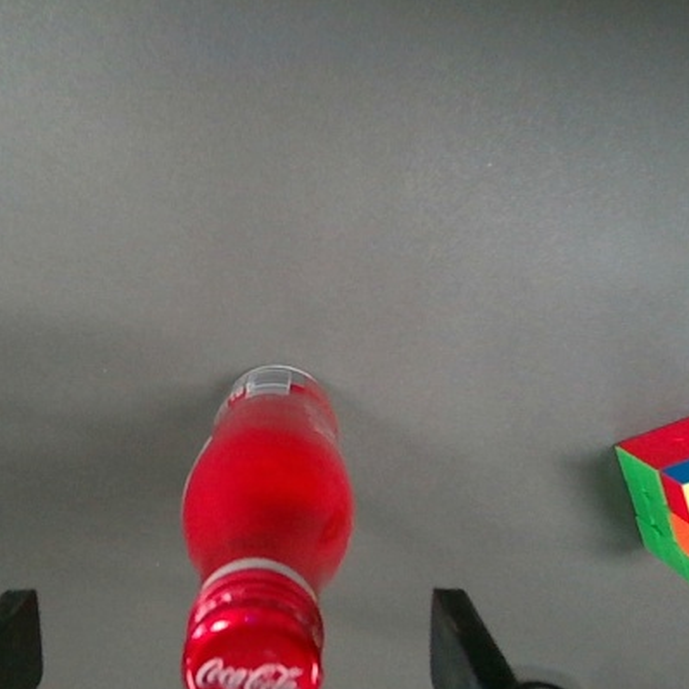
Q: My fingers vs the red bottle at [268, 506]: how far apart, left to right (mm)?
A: 9 mm to the right
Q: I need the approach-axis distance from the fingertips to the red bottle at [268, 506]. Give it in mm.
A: 18 mm
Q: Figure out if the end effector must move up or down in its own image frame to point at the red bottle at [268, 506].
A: Up
